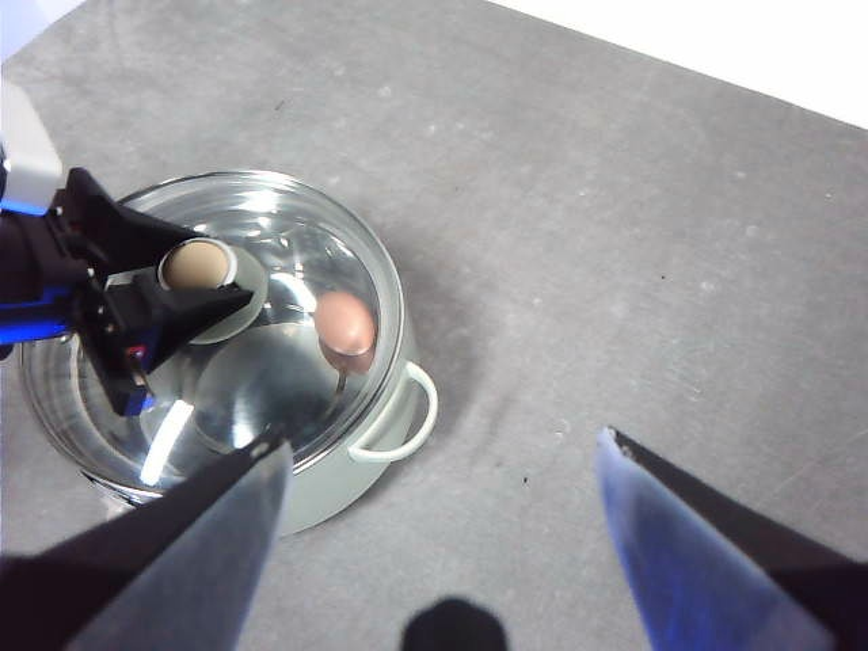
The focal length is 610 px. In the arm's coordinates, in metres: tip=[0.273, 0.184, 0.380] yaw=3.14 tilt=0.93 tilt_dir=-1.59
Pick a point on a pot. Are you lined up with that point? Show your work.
Pot: at (327, 495)
Where the gripper would land if lowered vertically: (428, 625)
Gap right in the image ~ -0.070 m
Gap up in the image ~ 0.070 m
Image right, in the arm's axes = (cos(yaw), sin(yaw)) = (cos(3.14), sin(3.14)) = (-1.000, 0.002)
Image up, in the arm's axes = (-sin(yaw), cos(yaw)) = (-0.002, -1.000)
Move = gap right * image right + gap up * image up = -0.070 * (-1.000, 0.002) + 0.070 * (-0.002, -1.000) = (0.070, -0.070) m
New position = tip + move = (0.273, 0.184) + (0.070, -0.070) = (0.343, 0.114) m
Length of the move = sqrt(0.070**2 + (-0.070)**2) = 0.099 m
Lined up (within 0.02 m)? 0.099 >= 0.02, so no
